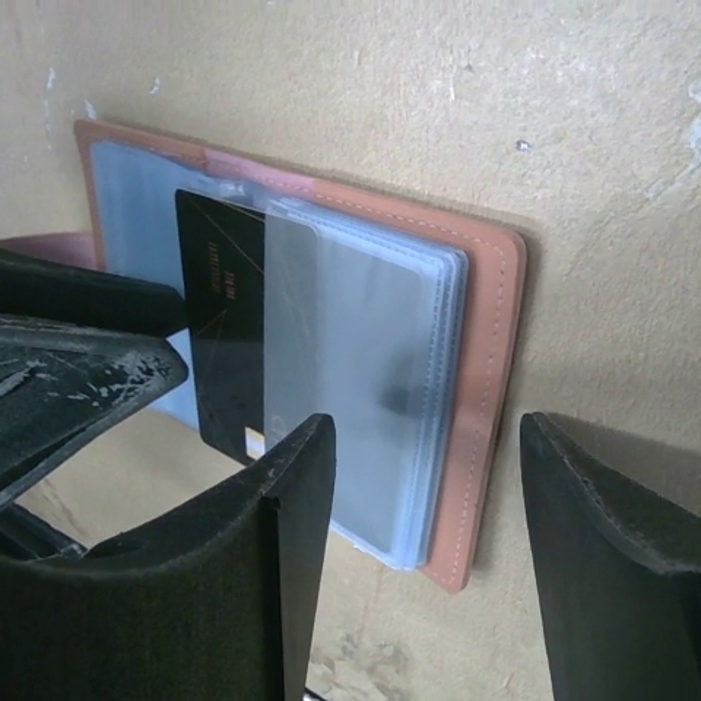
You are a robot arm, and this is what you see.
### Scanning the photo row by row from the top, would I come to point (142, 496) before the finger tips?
No.

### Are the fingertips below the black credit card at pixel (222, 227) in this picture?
Yes.

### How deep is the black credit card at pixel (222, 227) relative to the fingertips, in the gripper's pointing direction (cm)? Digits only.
5.4

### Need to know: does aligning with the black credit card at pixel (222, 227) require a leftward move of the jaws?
Yes.

